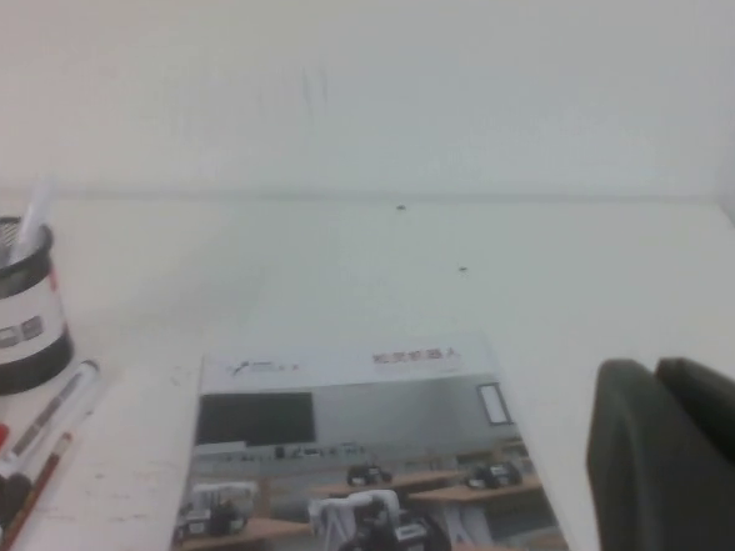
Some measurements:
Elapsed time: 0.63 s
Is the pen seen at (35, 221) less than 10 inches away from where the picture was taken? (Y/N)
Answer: N
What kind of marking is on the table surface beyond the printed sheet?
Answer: Small dark spots
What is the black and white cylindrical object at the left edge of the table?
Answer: A pen holder
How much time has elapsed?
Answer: The elapsed time is 0.63 s.
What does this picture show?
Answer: A white table with a printed sheet showing robots on desks, a pen holder and some pens on the left, and dark gripper fingers at the right edge.
